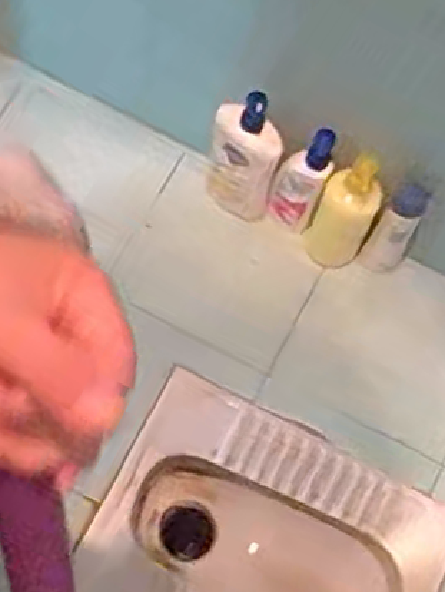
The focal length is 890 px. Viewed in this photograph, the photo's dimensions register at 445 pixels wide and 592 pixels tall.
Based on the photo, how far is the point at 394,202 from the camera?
1314 mm

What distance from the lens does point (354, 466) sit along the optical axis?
1.320 m

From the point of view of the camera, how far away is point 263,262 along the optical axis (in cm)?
142.5

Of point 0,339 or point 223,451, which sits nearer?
point 0,339

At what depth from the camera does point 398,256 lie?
54.43 inches

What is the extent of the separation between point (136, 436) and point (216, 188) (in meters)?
0.422

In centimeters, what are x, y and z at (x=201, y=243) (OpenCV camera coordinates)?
(-3.4, -8.3, 142.9)

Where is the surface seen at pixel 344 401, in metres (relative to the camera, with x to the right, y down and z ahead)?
(0.187, 0.161, 1.359)

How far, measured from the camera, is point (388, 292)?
140.6 cm

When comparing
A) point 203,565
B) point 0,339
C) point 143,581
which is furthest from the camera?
point 203,565

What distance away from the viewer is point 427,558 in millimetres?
1261

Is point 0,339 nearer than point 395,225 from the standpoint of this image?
Yes

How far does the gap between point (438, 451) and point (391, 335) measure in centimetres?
19.2

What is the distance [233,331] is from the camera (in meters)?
1.395

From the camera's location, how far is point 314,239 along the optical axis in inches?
55.42

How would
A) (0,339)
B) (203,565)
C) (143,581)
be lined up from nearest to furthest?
(0,339)
(143,581)
(203,565)

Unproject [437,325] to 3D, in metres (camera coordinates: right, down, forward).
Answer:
(0.334, 0.046, 1.390)

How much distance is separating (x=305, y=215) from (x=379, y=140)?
179mm

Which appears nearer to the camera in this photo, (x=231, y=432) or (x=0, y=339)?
(x=0, y=339)

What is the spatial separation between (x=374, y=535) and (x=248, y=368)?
312 mm

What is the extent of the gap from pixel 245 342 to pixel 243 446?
167 mm

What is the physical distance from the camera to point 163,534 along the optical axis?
138.6 centimetres

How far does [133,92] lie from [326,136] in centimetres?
35.8
